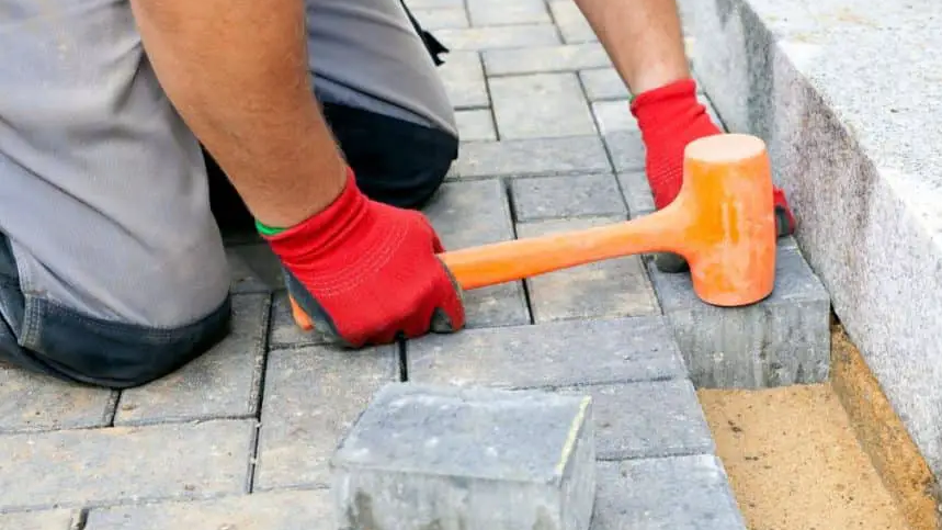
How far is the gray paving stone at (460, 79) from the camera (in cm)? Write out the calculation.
Endpoints: (463, 50), (463, 108)
Physical size ≈ 14.3 cm
Apparent size = 108 - 50 = 58 px
Focal length ≈ 1280 px
Distance from the camera = focal length · physical size / apparent size = 1280 · 14.3 / 58 = 315.6 cm
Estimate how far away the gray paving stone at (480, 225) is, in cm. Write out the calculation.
Endpoints: (461, 180), (489, 327)
Physical size ≈ 27.9 cm
Apparent size = √((489 - 461)² + (327 - 180)²) = 150 px
Distance from the camera = focal length · physical size / apparent size = 1280 · 27.9 / 150 = 238.1 cm
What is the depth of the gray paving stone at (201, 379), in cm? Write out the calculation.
Endpoints: (121, 394), (257, 393)
Physical size ≈ 20.6 cm
Apparent size = √((257 - 121)² + (394 - 393)²) = 136 px
Distance from the camera = focal length · physical size / apparent size = 1280 · 20.6 / 136 = 193.9 cm
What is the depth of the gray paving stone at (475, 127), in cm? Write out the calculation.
Endpoints: (456, 124), (494, 124)
Physical size ≈ 8.6 cm
Apparent size = 494 - 456 = 38 px
Distance from the camera = focal length · physical size / apparent size = 1280 · 8.6 / 38 = 289.7 cm
